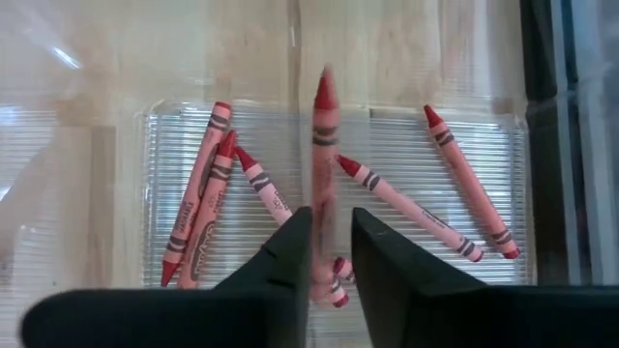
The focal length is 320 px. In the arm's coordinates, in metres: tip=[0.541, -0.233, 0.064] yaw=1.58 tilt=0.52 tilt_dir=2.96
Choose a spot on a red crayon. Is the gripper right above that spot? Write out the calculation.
Red crayon: pixel (439, 130)
Going straight down, the gripper lands at: (316, 223)
Gap right in the picture ≈ 0.065 m
Gap up in the picture ≈ 0.050 m
Picture right, in the arm's axes = (cos(yaw), sin(yaw)) = (cos(1.58), sin(1.58)) = (-0.009, 1.000)
Picture up, in the arm's axes = (-sin(yaw), cos(yaw)) = (-1.000, -0.009)
Move = gap right × picture right + gap up × picture up = 0.065 × (-0.009, 1.000) + 0.050 × (-1.000, -0.009) = (-0.051, 0.065) m
Goal = tip + move = (0.541, -0.233) + (-0.051, 0.065) = (0.490, -0.168) m
Distance to move = √((-0.051)² + 0.065²) = 0.083 m
Lined up (within 0.02 m)? 0.083 ≥ 0.02, so no
